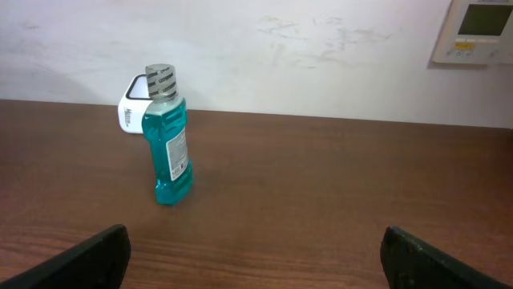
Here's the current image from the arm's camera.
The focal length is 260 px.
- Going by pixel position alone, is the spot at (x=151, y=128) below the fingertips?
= nope
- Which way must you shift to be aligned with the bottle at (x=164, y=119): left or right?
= left
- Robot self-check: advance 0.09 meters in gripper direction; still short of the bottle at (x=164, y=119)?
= yep
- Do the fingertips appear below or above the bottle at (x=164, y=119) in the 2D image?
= below
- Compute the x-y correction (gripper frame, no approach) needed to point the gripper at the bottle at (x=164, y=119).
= left by 0.100 meters and down by 0.023 meters
